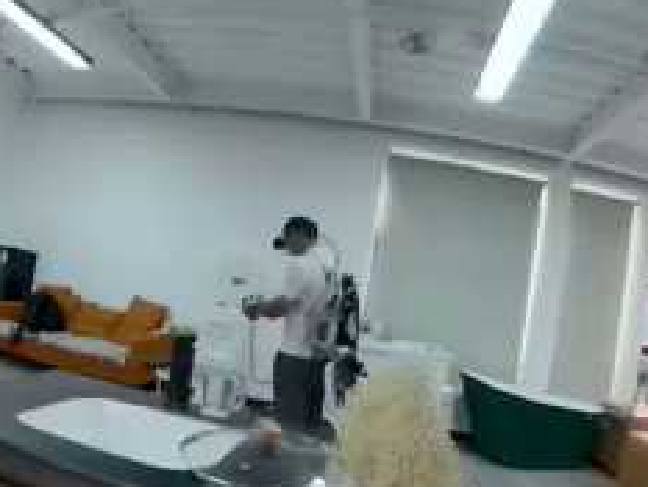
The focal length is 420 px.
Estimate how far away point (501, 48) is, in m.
2.097
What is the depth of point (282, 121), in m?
3.778
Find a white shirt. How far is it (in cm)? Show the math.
Location: (304, 276)
Opposite edges: (301, 354), (306, 251)
Apparent span = sqrt((306 - 301)**2 + (354 - 251)**2) = 103 px
Physical span ~ 56.4 cm
Distance = focal length * physical span / apparent span = 420 * 56.4 / 103 = 230.0 cm
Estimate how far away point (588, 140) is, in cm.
331.0
